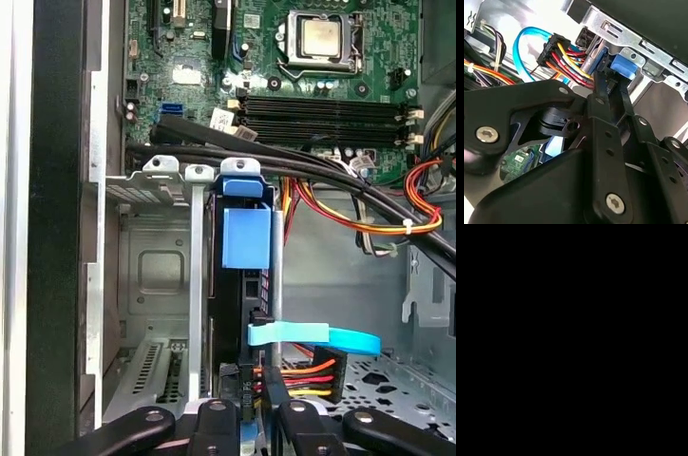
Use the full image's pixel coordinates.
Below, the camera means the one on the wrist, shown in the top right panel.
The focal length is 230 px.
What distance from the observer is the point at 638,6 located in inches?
4.59

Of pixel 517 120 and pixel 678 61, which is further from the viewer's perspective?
pixel 678 61

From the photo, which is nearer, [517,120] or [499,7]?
[517,120]

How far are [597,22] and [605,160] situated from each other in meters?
0.082

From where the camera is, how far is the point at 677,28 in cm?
11.9

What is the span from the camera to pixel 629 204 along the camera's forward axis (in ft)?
0.224

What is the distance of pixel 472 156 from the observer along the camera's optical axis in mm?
68

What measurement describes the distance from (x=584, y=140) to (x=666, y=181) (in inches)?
1.34

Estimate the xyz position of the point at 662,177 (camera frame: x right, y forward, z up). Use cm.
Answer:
(3.1, 8.3, -2.4)

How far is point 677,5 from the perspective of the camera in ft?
0.373

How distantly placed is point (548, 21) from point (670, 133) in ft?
0.678

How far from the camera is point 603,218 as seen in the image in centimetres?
6.1

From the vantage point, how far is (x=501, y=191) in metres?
0.065

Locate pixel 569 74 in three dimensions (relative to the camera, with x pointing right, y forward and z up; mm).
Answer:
(-4, 169, 27)

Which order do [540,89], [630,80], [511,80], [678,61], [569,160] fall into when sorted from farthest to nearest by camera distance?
[511,80] > [630,80] > [678,61] > [540,89] > [569,160]

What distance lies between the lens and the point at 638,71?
6.10 inches

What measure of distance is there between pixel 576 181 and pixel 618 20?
8.8 cm
